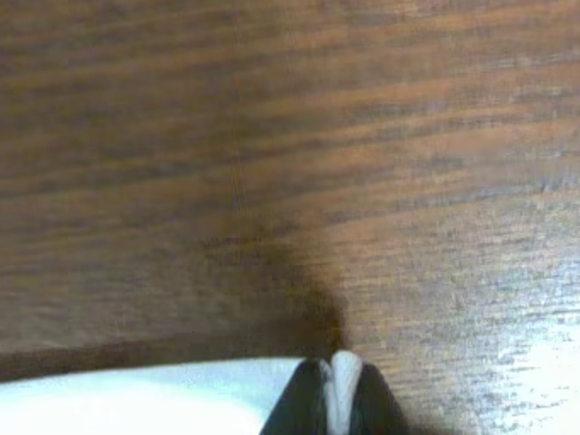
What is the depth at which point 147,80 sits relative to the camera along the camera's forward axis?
98mm

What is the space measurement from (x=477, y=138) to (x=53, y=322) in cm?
8.6

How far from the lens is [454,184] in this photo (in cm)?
9.7

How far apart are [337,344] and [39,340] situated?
5.7 centimetres

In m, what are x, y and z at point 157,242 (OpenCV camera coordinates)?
(-0.024, 0.004, 0.104)

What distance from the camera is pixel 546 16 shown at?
0.290 ft

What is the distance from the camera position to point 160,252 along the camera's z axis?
10.5cm

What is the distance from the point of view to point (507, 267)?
0.099 metres

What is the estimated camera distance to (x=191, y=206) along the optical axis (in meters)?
0.102

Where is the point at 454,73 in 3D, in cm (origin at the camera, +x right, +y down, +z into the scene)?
(2.9, -2.5, 9.2)

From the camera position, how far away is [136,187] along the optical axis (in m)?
0.102

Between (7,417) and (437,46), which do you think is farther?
(7,417)

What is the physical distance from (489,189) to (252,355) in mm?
54

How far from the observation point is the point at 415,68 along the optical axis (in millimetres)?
93

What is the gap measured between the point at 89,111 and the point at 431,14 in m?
0.062

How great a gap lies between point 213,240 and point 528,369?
0.064 meters

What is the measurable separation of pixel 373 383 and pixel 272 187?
38 mm

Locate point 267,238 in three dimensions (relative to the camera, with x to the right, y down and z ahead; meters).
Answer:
(-0.004, 0.004, 0.102)

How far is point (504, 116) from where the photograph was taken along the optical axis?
9.3 centimetres
